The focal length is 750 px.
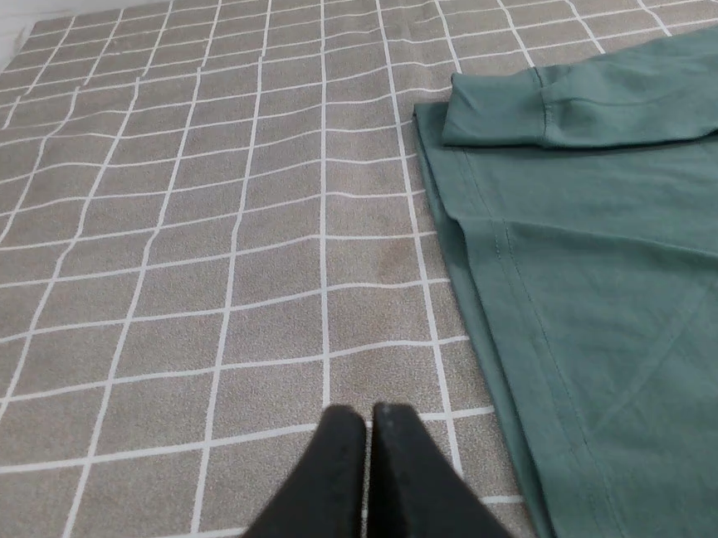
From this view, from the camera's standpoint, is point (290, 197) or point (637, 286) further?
point (290, 197)

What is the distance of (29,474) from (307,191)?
0.667 feet

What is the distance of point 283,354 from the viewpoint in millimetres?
321

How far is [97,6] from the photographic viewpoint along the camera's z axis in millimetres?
719

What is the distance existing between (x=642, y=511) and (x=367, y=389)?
0.357 feet

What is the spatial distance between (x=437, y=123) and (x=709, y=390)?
237 millimetres

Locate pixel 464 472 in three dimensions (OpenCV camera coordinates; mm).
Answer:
(37, 72, 264)

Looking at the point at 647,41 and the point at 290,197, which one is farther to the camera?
the point at 647,41

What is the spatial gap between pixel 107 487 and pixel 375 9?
1.537ft

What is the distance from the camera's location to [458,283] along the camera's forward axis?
341mm

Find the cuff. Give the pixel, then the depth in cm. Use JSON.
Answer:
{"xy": [493, 112], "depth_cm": 44.9}

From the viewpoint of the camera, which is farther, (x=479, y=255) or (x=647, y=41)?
(x=647, y=41)

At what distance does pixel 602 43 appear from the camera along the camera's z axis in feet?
1.70

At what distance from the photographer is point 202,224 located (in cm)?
40.9

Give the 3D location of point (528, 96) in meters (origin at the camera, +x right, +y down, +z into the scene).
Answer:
(0.101, -0.104, 0.451)

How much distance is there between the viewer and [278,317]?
341 mm

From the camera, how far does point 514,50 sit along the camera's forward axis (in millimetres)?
525

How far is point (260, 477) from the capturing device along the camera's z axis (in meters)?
0.28
